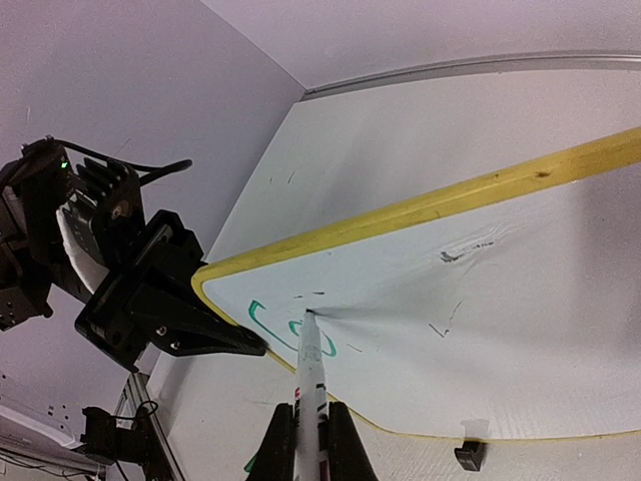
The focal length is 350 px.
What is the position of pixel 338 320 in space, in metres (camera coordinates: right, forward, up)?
(0.010, 0.141, -0.033)

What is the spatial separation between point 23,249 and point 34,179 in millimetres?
71

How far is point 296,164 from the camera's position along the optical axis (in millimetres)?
591

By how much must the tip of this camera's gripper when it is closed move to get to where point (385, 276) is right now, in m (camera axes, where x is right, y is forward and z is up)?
(0.021, 0.016, 0.040)

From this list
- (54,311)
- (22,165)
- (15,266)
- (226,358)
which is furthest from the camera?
(54,311)

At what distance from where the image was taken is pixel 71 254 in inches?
6.09

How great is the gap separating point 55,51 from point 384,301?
2.272 feet

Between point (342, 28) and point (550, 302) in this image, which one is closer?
point (550, 302)

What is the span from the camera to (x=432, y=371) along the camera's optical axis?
14.8cm

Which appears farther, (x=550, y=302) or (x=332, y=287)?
(x=332, y=287)

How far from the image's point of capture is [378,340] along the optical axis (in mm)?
142

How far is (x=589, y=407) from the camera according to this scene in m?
0.13

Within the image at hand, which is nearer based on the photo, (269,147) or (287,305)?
(287,305)

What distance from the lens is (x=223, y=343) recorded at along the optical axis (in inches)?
7.72

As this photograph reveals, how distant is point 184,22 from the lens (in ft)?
1.86

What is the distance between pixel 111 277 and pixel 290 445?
0.17 metres

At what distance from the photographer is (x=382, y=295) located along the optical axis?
0.12 meters

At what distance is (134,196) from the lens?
0.15 metres

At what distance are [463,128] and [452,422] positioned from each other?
313mm

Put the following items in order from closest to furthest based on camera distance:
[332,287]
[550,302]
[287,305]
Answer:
[550,302], [332,287], [287,305]

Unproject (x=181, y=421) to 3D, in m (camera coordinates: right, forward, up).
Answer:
(-0.221, 0.499, -0.302)

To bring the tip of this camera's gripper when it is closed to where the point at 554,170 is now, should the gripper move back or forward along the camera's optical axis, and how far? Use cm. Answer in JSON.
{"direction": "back", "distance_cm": 3.2}

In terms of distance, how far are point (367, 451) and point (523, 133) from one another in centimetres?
34.8

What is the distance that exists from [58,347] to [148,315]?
585mm

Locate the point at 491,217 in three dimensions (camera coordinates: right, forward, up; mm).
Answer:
(44, 78, 6)

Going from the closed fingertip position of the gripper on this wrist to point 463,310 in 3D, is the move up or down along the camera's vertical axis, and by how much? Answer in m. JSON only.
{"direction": "up", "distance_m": 0.028}

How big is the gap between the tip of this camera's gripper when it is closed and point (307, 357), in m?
0.03
